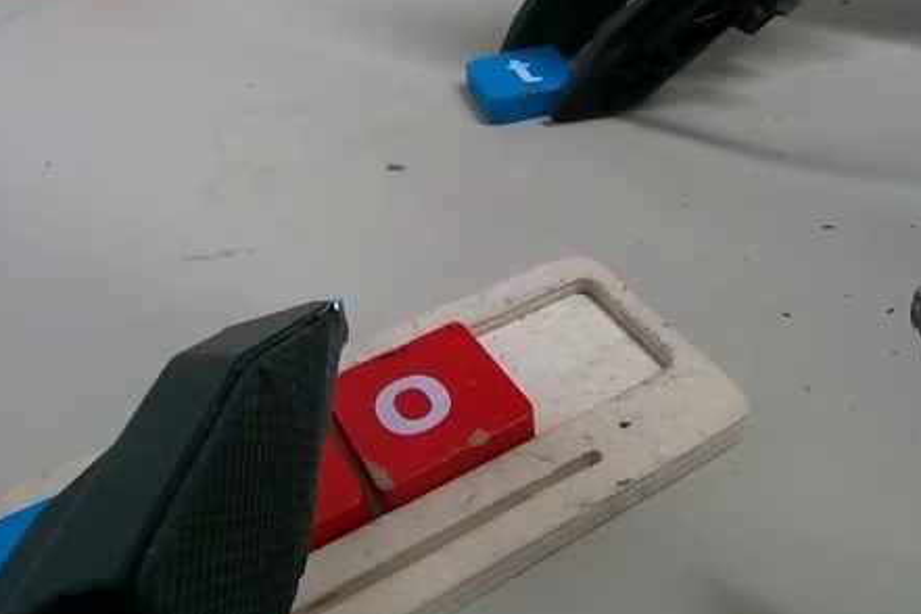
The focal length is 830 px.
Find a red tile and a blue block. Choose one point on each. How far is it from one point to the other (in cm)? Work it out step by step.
Red tile: at (427, 412), depth ≈ 15.6 cm
Blue block: at (514, 84), depth ≈ 25.9 cm
Offset in the image plane ≈ 8.7 cm
Depth offset = 25.9 − 15.6 = 10.3 cm
Total distance = √(offset in the image plane² + depth offset²) = √(8.7² + 10.3²) = 13.5 cm
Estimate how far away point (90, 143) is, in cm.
25.2
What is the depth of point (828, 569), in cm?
14.1
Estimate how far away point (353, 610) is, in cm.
13.4
